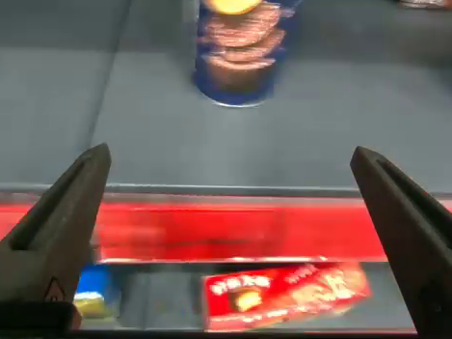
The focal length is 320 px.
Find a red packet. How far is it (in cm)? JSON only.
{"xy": [257, 298], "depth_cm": 44.8}
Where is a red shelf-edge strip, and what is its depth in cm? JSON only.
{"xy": [161, 233], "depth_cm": 18.6}
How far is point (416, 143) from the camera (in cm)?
21.7
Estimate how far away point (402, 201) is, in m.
0.090
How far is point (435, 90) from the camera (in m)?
0.252
